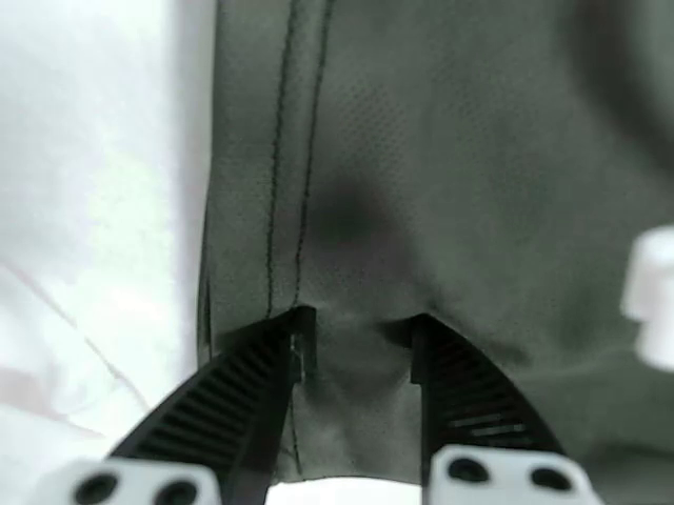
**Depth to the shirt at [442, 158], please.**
105mm

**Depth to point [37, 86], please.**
97mm

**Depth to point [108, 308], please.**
133mm

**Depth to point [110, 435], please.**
161mm

